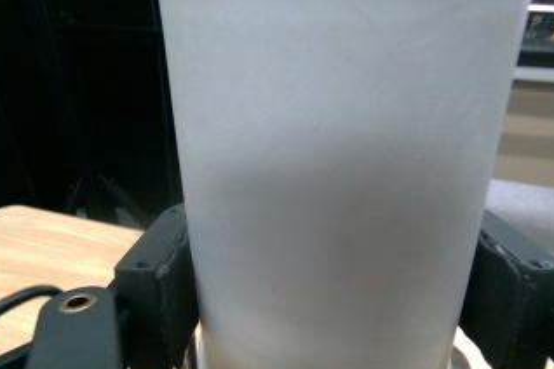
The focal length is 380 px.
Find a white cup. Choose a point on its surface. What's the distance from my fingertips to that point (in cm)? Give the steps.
Where the fingertips would meet: pixel (321, 227), depth: about 11.2 cm
White cup: pixel (333, 188), depth: about 5.2 cm
Forward = object depth - fingertip depth = 5.2 - 11.2 = -6.0 cm
Right of the fingertips: about -0.3 cm
Down from the fingertips: about -0.9 cm
Distance = sqrt(forward^2 + right^2 + down^2) = sqrt((-6.0)^2 + (-0.3)^2 + (-0.9)^2) = 6.1 cm
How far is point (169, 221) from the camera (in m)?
0.09
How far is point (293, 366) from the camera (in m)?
0.07
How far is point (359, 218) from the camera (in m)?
0.05
